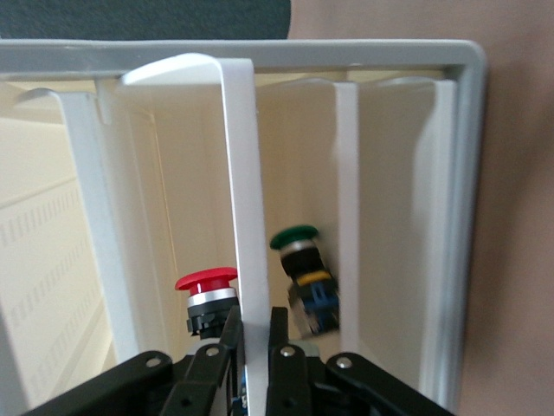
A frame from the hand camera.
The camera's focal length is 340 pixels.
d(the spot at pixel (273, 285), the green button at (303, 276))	5 cm.
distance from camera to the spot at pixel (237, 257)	14 cm.
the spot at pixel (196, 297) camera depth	19 cm.
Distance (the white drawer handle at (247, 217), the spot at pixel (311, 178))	12 cm.
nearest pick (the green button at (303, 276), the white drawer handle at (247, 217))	The white drawer handle.
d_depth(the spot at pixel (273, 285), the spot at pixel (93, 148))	12 cm.
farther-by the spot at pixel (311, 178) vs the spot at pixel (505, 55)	6 cm.
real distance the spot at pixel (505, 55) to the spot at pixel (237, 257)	19 cm.
